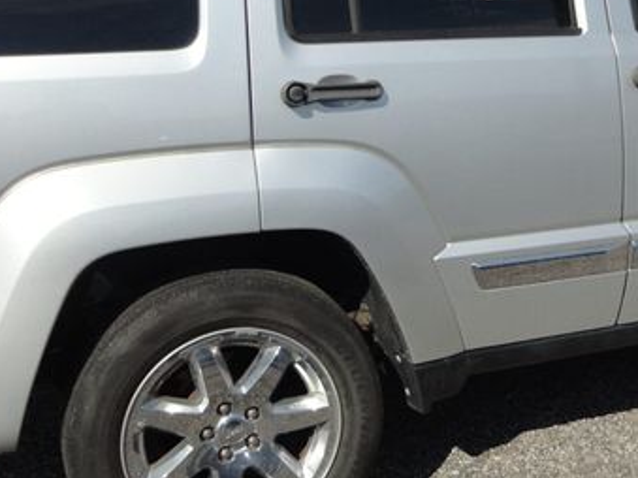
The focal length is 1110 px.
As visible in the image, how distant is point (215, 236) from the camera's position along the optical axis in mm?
2804

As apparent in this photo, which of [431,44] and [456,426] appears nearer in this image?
[431,44]

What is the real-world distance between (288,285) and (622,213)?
3.27 feet

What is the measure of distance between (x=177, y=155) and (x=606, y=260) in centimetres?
127

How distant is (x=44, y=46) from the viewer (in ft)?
8.85

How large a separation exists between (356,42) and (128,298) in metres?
0.91

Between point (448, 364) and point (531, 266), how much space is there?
0.36m

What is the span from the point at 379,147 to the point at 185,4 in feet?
1.97

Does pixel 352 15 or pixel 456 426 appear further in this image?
pixel 456 426

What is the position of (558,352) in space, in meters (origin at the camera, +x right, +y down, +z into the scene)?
(0.71, 0.34, 3.25)

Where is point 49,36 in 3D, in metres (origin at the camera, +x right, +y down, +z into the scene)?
(-0.63, -0.48, 2.71)

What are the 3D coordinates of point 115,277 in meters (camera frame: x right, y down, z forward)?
(-0.52, 0.10, 3.00)

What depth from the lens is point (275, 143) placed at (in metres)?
2.81

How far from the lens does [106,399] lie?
2840 millimetres

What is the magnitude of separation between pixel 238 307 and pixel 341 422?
454mm

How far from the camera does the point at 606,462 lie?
350cm

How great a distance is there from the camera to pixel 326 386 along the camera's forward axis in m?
3.04

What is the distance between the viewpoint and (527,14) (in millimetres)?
3063

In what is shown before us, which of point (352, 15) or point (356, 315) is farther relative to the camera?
point (356, 315)

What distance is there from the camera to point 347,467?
3082 millimetres

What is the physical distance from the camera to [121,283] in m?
3.02
